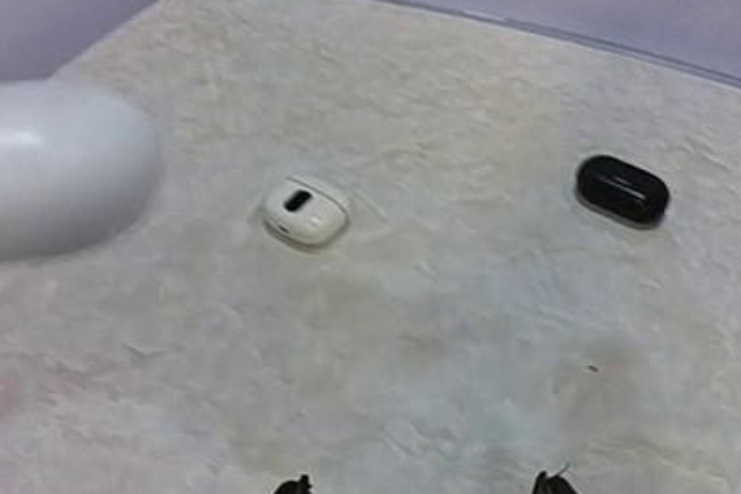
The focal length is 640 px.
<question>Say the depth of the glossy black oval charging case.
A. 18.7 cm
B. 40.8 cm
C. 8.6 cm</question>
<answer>B</answer>
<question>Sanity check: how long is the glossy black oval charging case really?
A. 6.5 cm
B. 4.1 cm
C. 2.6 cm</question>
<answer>A</answer>
